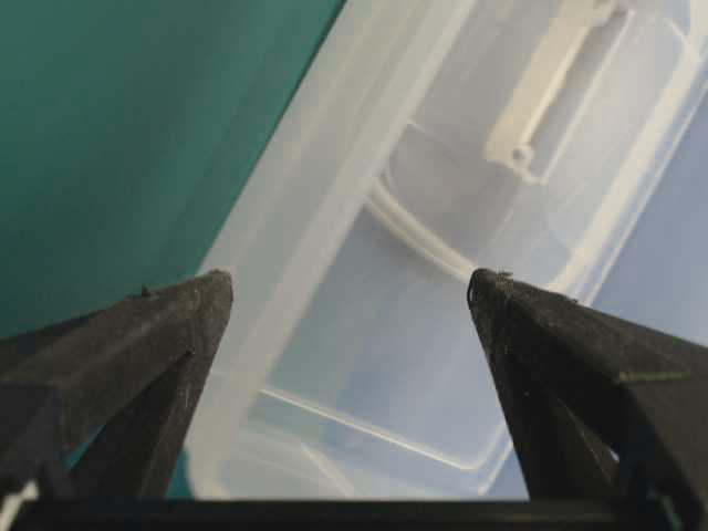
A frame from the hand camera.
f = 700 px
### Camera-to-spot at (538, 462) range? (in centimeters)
12.6 cm

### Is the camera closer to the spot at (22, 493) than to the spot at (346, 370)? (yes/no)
yes

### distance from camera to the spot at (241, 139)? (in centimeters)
20.3 cm

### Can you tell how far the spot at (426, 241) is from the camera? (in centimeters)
23.7 cm

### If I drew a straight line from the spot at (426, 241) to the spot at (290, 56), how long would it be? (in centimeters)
7.6 cm

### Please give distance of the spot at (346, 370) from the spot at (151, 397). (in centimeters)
10.8 cm

